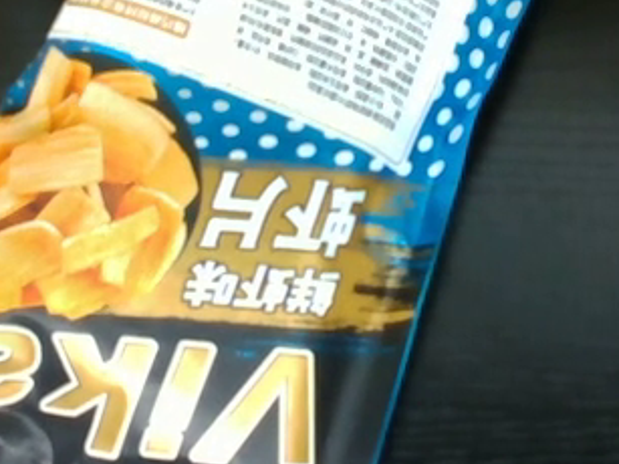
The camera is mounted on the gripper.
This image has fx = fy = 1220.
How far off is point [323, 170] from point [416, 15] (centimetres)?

5.1 centimetres

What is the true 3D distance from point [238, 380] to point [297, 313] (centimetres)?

2.2 centimetres

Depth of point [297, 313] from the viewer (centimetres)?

30.8 centimetres

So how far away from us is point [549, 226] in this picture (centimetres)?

34.0 centimetres

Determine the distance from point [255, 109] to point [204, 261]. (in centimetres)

4.1 centimetres

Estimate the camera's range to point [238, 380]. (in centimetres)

30.4 centimetres

